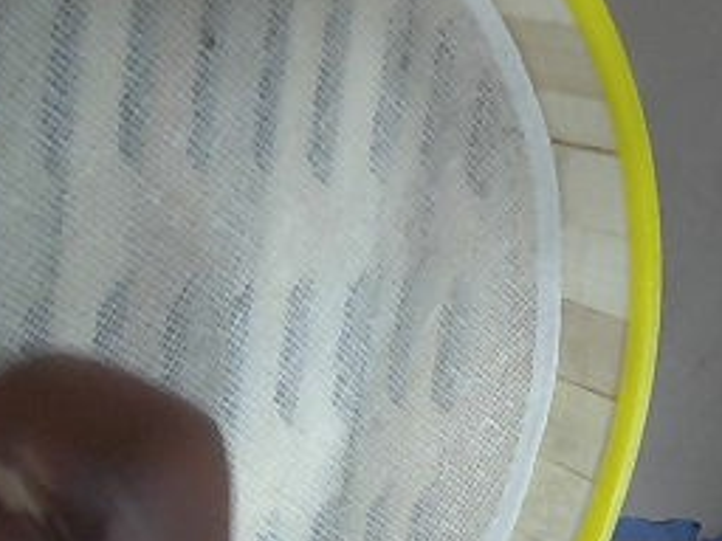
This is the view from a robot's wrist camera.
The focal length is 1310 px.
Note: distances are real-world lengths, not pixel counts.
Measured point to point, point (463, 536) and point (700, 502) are 25.0 cm apart.
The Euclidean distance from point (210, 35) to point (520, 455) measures 11.8 cm.
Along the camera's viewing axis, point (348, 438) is 27.4 cm out.
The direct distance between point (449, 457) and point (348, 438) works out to 2.8 cm.
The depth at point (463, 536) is 29.1 cm.
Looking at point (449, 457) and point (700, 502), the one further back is point (700, 502).
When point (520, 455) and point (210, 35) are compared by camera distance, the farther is point (520, 455).
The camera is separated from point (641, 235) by 26.0 cm.
